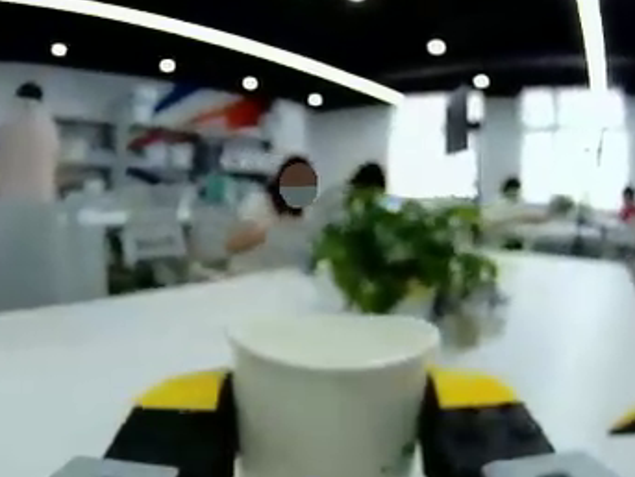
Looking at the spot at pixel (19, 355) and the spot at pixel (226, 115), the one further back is the spot at pixel (226, 115).
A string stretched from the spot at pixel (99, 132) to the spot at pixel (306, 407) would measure 5.34 m.
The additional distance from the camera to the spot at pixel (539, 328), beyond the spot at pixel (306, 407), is 0.73 m.
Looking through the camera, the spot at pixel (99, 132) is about 4.40 m away.
